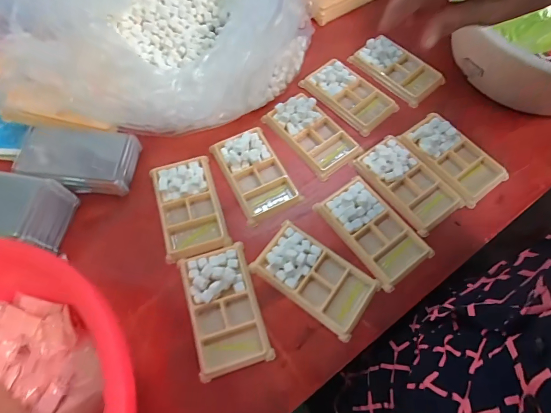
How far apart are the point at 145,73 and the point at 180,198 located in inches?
6.96

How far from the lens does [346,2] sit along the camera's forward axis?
61.3cm

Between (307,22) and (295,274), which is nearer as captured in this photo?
(295,274)

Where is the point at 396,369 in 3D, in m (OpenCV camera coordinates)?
(0.135, 0.182, 0.385)

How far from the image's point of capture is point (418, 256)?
0.42 m

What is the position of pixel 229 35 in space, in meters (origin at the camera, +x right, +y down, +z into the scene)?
(-0.065, -0.240, 0.485)

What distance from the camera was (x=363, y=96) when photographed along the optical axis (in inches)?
20.95

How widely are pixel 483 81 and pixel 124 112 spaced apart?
504 mm

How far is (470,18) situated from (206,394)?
0.41 metres

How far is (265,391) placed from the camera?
0.36 meters

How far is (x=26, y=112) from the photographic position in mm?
456

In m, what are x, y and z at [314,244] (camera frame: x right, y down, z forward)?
(0.048, 0.047, 0.422)

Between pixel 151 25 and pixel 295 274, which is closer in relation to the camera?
pixel 295 274

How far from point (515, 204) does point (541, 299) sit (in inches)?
11.74

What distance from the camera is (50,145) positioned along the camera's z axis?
488mm

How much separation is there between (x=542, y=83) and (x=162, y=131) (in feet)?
1.64

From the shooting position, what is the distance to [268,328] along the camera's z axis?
1.272 feet

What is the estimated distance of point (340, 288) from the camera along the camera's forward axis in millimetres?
403

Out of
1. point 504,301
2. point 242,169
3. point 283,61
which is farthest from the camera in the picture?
point 283,61

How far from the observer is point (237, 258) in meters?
0.41

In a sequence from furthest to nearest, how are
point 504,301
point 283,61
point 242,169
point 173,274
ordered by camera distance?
point 283,61 > point 242,169 > point 173,274 > point 504,301

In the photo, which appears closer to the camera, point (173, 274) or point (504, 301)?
point (504, 301)

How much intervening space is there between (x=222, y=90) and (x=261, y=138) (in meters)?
0.09
